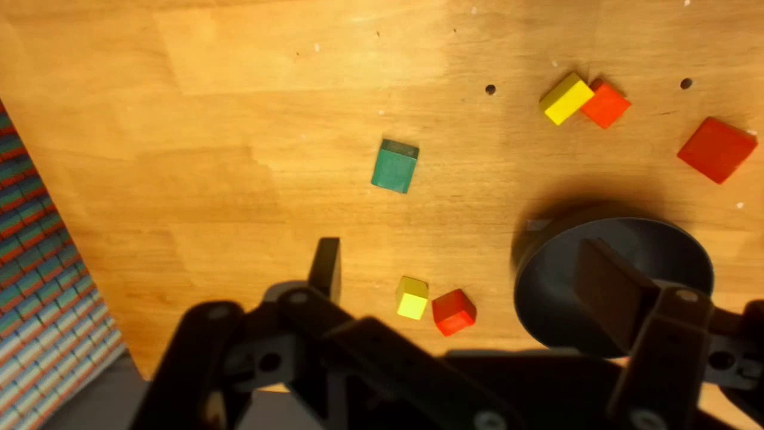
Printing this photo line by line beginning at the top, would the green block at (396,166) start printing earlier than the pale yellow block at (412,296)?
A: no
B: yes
B
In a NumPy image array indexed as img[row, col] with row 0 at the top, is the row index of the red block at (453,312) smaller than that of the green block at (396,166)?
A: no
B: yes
A
